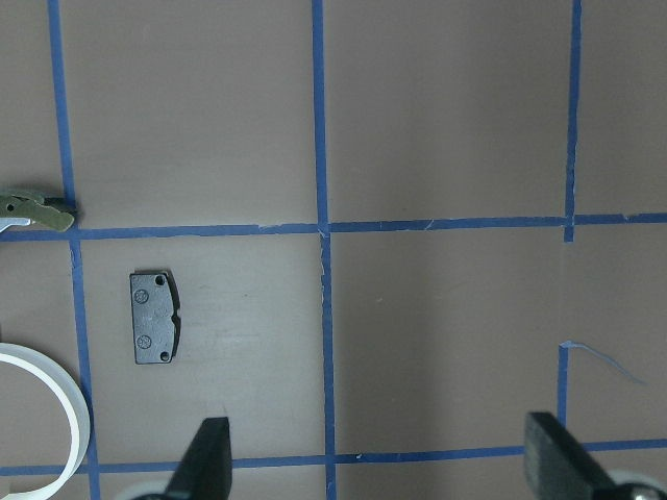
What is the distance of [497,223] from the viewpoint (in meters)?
0.476

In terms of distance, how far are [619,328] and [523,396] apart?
0.120 m

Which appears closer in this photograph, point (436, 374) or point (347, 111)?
point (347, 111)

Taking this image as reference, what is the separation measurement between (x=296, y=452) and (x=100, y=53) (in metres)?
0.430

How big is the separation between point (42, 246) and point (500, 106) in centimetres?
46.0

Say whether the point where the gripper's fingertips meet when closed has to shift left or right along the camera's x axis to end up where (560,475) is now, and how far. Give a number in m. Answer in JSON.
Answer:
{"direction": "right", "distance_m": 0.044}

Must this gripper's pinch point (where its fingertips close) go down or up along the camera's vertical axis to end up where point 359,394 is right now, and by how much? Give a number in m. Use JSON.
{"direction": "down", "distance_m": 0.087}

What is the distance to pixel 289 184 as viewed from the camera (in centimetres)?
46.5

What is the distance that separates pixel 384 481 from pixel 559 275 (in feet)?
0.911

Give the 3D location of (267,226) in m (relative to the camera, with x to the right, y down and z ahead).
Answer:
(-0.067, -0.025, 0.468)

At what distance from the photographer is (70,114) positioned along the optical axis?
450 millimetres

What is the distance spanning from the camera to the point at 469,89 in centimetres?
46.0

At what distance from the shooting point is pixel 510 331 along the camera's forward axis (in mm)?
489

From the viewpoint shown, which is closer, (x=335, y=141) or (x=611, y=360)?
(x=335, y=141)

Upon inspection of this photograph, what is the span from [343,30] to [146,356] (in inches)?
14.31

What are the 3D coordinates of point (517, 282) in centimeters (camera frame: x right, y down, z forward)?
(18.1, 3.1, 48.4)

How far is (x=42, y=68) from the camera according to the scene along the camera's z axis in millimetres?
444

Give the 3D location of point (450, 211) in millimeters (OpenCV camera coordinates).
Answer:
(112, -39, 473)

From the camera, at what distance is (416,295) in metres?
0.482

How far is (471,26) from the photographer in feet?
1.487

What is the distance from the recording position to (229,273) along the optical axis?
47.2 centimetres

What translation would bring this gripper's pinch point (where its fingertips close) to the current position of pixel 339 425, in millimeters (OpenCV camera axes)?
(-9, 120, 334)

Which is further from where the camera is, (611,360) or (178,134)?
(611,360)

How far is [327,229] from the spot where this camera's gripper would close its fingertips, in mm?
321

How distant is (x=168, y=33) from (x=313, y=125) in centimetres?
15.6
